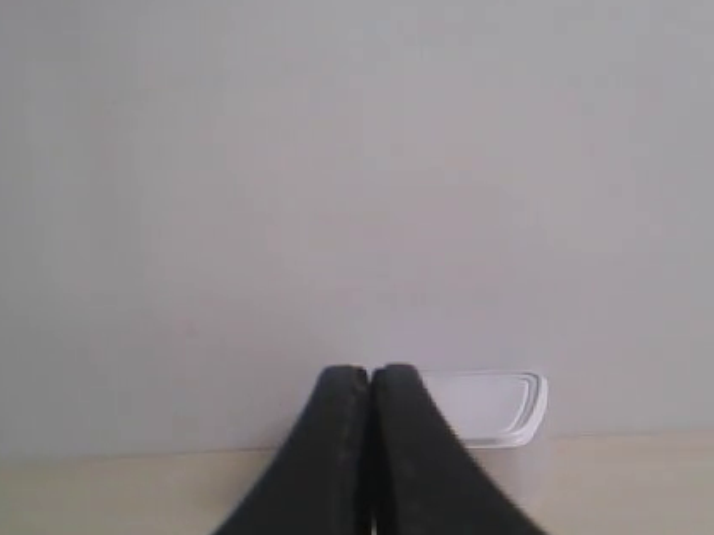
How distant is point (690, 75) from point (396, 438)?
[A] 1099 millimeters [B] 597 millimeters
B
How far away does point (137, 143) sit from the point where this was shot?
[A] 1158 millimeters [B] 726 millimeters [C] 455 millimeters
B
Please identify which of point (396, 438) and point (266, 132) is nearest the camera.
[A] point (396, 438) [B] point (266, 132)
A
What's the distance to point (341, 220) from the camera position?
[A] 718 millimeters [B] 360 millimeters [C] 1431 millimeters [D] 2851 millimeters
A
